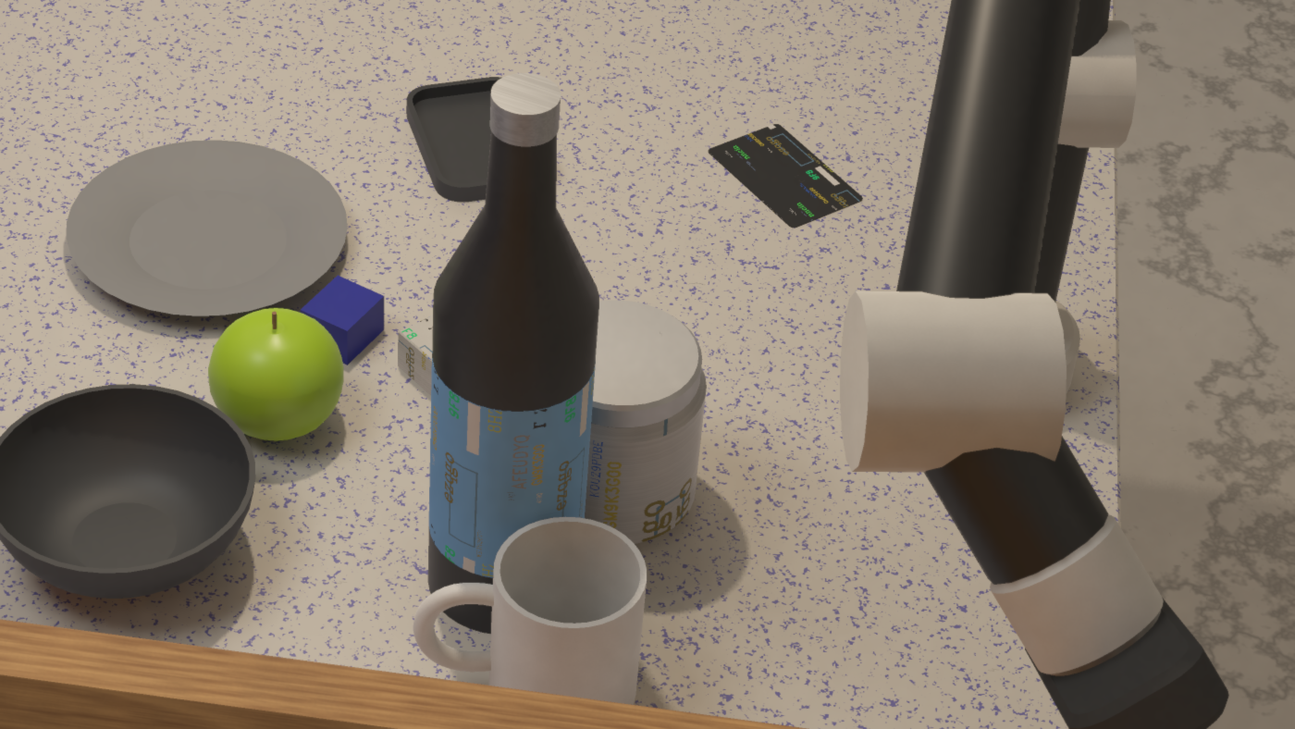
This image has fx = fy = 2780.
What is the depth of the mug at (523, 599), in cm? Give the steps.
Real size ≈ 9.5 cm
Endpoints: (440, 588), (642, 616)
Apparent size = √((642 - 440)² + (616 - 588)²) = 204 px
Depth = focal length · real size / apparent size = 2780 · 9.5 / 204 = 129.5 cm
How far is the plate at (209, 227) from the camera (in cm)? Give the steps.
Real size ≈ 15.5 cm
Endpoints: (66, 234), (346, 221)
Apparent size = √((346 - 66)² + (234 - 221)²) = 280 px
Depth = focal length · real size / apparent size = 2780 · 15.5 / 280 = 153.9 cm
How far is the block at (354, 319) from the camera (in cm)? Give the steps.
Real size ≈ 3.9 cm
Endpoints: (324, 287), (373, 340)
Apparent size = √((373 - 324)² + (340 - 287)²) = 72 px
Depth = focal length · real size / apparent size = 2780 · 3.9 / 72 = 150.6 cm
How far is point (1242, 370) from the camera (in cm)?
256.5
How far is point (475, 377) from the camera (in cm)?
125.6
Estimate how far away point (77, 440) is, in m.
1.411
